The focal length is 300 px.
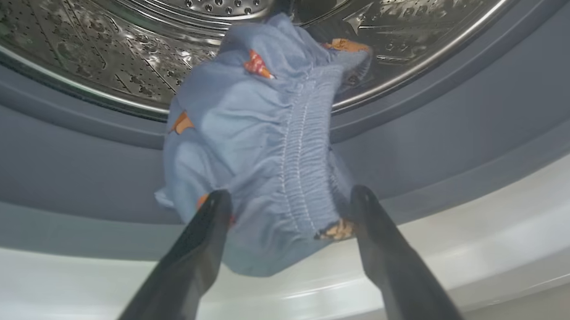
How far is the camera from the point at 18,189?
0.330ft

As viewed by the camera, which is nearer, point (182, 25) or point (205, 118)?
point (205, 118)

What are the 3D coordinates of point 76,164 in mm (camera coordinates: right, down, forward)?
(-81, 2, 121)

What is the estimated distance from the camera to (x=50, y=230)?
106 mm

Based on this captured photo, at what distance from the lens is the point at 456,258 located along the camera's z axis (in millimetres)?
183

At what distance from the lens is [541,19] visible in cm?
12.7

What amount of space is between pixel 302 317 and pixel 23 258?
0.147 metres

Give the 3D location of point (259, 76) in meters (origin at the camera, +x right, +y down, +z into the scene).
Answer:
(-0.010, -0.034, 0.121)

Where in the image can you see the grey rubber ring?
(28, 131)

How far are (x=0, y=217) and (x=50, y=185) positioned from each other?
0.017 metres

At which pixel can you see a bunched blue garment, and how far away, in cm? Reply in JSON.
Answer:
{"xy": [268, 137], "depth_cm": 10.8}

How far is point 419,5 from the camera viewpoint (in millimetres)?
331

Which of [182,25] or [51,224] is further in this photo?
[182,25]

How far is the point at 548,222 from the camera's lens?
163 millimetres

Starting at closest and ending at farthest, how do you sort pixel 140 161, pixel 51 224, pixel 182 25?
pixel 51 224
pixel 140 161
pixel 182 25

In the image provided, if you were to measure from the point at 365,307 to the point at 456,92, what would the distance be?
141 millimetres

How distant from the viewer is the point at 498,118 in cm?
12.3

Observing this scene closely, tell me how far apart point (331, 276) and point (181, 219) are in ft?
0.333

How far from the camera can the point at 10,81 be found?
0.416 feet
